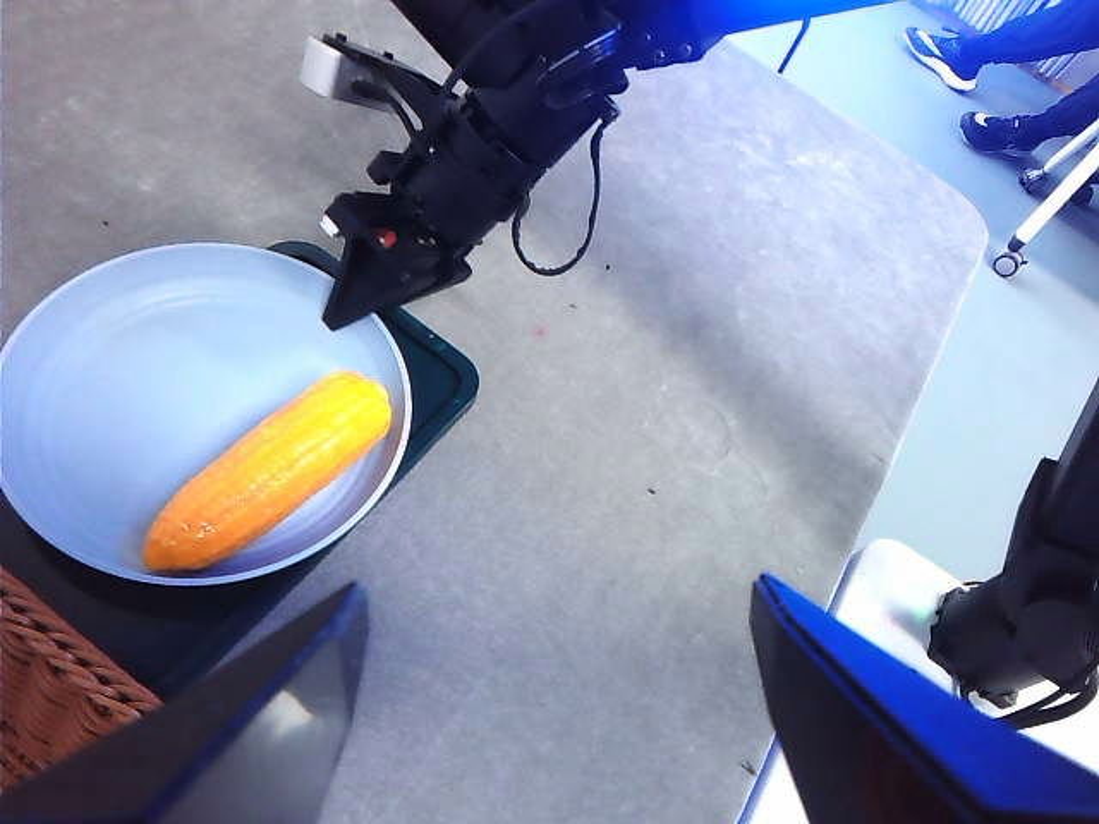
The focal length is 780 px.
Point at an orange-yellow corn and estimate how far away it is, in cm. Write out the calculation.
Location: (277, 469)
Endpoints: (146, 567), (382, 386)
Size in pixels = sqrt((382 - 146)^2 + (567 - 386)^2) = 297 px
Physical size: about 14.6 cm
Distance from the camera = focal length * physical size / size in pixels = 780 * 14.6 / 297 = 38.3 cm
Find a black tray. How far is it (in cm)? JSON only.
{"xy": [438, 368], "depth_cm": 49.8}
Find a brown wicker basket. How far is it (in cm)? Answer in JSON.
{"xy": [43, 685], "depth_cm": 30.4}
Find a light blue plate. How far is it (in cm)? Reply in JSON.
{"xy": [121, 342], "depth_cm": 44.5}
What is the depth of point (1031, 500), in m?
0.415
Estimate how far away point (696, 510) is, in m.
0.501
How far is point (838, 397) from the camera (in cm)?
59.5
